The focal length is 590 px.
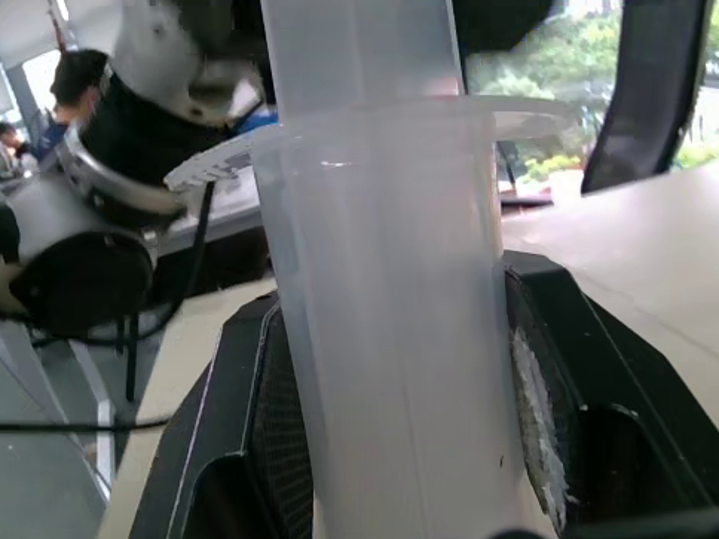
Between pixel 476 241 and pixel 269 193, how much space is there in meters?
0.03

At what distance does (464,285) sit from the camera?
80 mm

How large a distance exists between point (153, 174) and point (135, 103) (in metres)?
0.03

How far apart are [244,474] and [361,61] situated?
5.4 cm

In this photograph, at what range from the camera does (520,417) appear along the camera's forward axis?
0.272 ft

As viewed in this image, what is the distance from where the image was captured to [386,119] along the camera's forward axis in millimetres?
74

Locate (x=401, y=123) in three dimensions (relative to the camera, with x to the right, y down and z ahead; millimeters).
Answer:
(5, -19, 75)

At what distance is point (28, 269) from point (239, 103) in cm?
12.8

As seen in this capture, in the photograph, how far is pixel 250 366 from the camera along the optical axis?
0.07 meters

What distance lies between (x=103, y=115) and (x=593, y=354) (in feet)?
0.82

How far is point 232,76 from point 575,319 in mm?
212

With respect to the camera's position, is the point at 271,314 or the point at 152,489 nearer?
the point at 152,489

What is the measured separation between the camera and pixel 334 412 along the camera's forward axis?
8.0 cm

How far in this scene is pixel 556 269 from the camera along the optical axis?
0.267 feet

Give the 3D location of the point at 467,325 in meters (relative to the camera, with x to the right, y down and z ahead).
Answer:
(0.015, 0.008, 0.080)

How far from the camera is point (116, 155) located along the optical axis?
261 millimetres

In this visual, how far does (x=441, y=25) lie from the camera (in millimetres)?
81

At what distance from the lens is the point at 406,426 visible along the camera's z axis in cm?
8.0

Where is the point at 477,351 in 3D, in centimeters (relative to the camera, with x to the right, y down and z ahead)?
(1.6, 1.1, 8.1)
